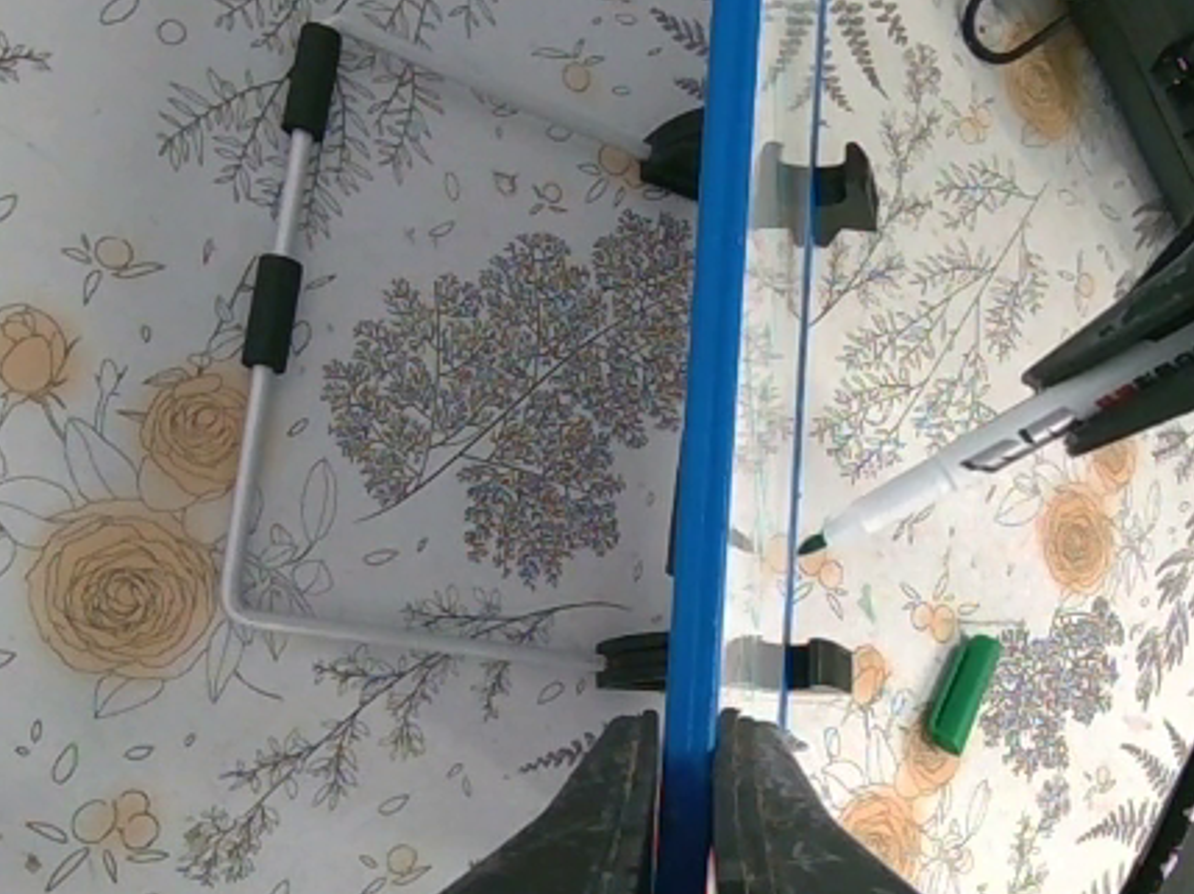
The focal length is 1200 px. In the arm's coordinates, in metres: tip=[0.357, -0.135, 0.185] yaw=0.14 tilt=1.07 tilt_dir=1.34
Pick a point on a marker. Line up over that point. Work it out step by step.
Marker: pixel (992, 447)
Spot straight below the gripper: (323, 722)
Gap right in the image ≈ 0.100 m
Gap up in the image ≈ 0.058 m
Image right, in the arm's axes = (cos(yaw), sin(yaw)) = (cos(0.14), sin(0.14)) = (0.990, 0.140)
Image up, in the arm's axes = (-sin(yaw), cos(yaw)) = (-0.140, 0.990)
Move = gap right × image right + gap up × image up = 0.100 × (0.990, 0.140) + 0.058 × (-0.140, 0.990) = (0.091, 0.071) m
Target = tip + move = (0.357, -0.135) + (0.091, 0.071) = (0.448, -0.064) m
Distance to move = √(0.091² + 0.071²) = 0.115 m
Lined up before moving (within 0.02 m)? 0.115 ≥ 0.02, so no
